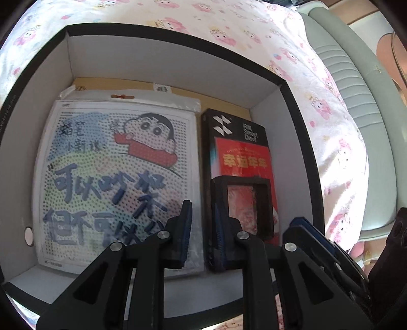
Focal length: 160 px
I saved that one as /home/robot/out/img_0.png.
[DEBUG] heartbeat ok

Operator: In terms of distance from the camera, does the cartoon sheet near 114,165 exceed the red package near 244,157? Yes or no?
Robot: no
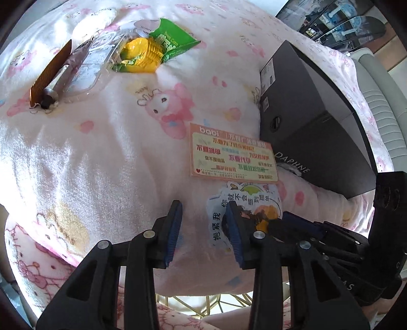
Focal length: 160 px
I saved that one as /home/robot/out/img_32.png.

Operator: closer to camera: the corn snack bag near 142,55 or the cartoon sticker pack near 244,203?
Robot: The cartoon sticker pack is nearer the lens.
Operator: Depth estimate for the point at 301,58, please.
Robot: About 8.9 inches.
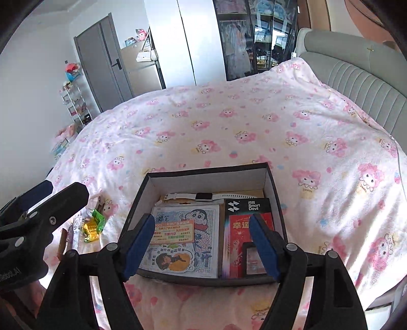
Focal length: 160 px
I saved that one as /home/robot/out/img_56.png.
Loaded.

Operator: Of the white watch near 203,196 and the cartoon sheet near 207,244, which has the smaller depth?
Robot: The cartoon sheet, it seems.
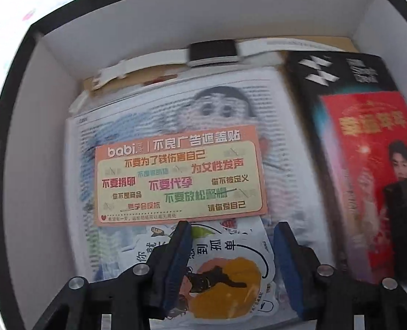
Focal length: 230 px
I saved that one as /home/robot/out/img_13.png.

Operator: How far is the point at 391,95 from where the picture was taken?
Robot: That's 5.1 inches.
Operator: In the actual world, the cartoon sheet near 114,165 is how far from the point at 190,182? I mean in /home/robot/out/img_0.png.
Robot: My estimate is 3.0 inches.
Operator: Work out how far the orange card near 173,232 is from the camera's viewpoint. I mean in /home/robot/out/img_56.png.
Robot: The orange card near 173,232 sits about 12.7 inches away.
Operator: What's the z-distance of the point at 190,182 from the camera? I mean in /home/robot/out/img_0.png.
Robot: About 6.0 inches from the camera.
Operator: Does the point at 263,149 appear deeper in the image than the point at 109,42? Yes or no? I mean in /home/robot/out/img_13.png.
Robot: no
